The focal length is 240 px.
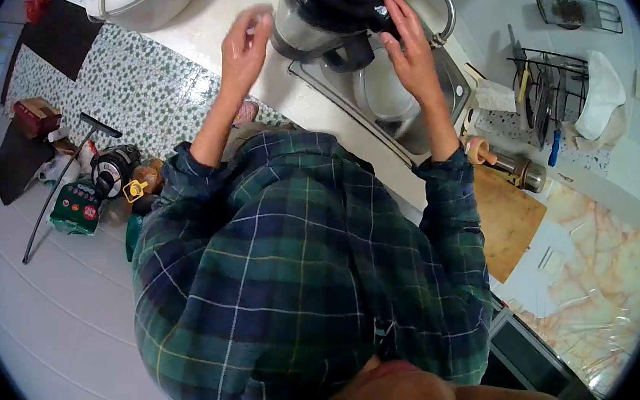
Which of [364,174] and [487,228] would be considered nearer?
[364,174]

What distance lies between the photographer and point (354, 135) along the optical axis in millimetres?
617

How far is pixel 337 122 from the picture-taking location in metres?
0.586

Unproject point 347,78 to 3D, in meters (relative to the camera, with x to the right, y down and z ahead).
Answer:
(0.095, -0.407, 0.714)

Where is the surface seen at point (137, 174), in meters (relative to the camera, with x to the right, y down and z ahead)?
(-0.933, -0.113, 0.927)

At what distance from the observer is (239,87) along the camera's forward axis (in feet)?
0.840

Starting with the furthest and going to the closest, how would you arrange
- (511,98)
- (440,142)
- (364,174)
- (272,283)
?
1. (511,98)
2. (364,174)
3. (440,142)
4. (272,283)

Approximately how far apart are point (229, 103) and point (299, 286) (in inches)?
9.15

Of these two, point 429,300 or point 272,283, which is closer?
point 272,283

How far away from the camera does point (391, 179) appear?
2.297ft

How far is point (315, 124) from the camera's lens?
1.846 feet

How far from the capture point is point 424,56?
9.55 inches

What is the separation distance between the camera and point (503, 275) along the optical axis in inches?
22.51

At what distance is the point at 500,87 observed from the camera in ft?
1.508

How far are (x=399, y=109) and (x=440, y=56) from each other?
26.5 centimetres

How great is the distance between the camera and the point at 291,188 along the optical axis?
0.282 meters

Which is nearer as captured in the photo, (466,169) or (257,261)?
(257,261)

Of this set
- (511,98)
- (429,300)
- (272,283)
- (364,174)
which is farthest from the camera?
(511,98)

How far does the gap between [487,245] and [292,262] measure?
2.316ft

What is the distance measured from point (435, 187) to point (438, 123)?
11.3 centimetres

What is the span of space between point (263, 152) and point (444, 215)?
34.5 cm

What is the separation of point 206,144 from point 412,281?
12.15 inches

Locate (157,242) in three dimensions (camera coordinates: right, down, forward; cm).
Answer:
(-17.0, 4.8, 20.2)
